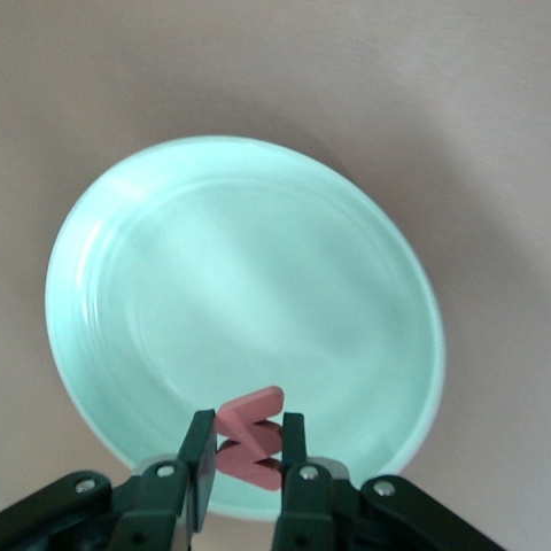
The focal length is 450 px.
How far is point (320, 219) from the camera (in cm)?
20.5
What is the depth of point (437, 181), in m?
0.20
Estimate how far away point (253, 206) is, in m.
0.21
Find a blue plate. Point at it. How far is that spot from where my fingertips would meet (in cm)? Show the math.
Where the fingertips would meet: pixel (251, 439), depth ~ 16.4 cm
Blue plate: pixel (223, 269), depth ~ 22.6 cm
Forward = object depth - fingertip depth = 22.6 - 16.4 = 6.2 cm
Right of the fingertips ~ -1.8 cm
Down from the fingertips ~ -6.4 cm
Distance = sqrt(forward**2 + right**2 + down**2) = sqrt(6.2**2 + (-1.8)**2 + (-6.4)**2) = 9.1 cm
